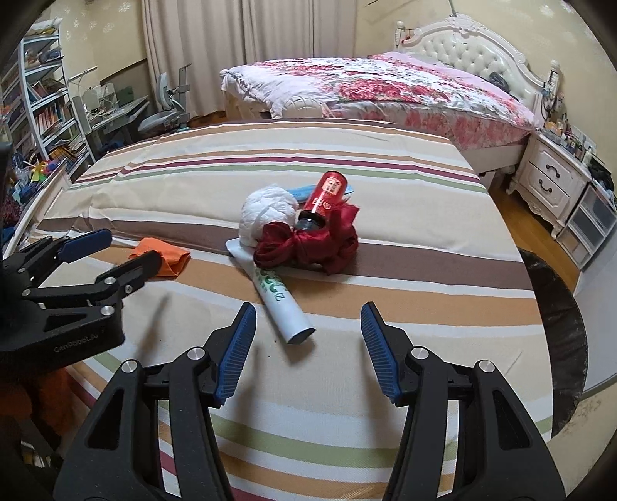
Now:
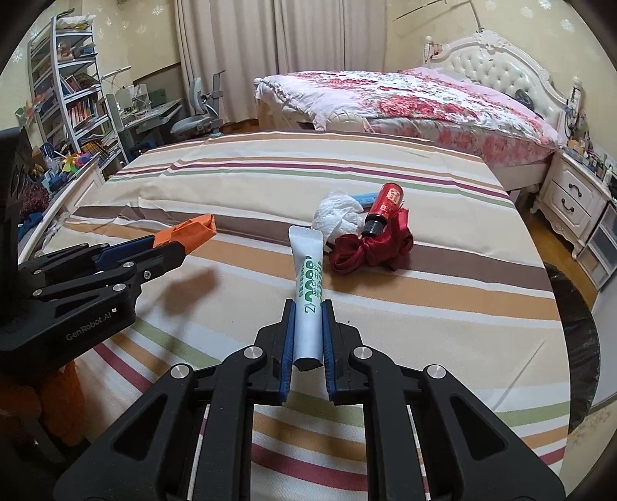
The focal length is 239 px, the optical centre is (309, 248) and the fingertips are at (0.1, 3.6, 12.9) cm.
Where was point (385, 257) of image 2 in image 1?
[319, 256]
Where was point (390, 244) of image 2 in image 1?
[327, 241]
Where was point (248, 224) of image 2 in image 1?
[181, 230]
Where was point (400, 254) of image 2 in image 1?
[340, 256]
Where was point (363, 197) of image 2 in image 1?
[303, 190]
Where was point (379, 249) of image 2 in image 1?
[312, 245]
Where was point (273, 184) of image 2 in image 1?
[212, 182]
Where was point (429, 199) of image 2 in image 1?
[382, 187]
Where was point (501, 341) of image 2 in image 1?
[466, 357]
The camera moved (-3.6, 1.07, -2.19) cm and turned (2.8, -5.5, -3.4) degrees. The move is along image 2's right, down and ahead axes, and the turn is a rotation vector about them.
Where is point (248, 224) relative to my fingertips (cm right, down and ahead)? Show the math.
Match in image 1: (181, 230)
Lens distortion: too large to triangulate
Depth ~ 22.6 cm
Right of the camera ~ -5.9 cm
Down from the camera ~ -2.4 cm
Offset = (right, down, depth) - fingertips = (-5.9, -2.4, 22.6) - (0.1, 3.6, 12.9) = (-6.0, -6.0, 9.7) cm
Is that point where the fingertips would close? no
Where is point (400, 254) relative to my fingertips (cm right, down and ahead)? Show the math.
Match in image 1: (340, 256)
Lens distortion: too large to triangulate
Depth ~ 17.0 cm
Right of the camera ~ 6.8 cm
Down from the camera ~ 0.4 cm
Offset = (right, down, depth) - fingertips = (6.8, 0.4, 17.0) - (0.1, 3.6, 12.9) = (6.7, -3.2, 4.1) cm
Is that point where the fingertips would close? no
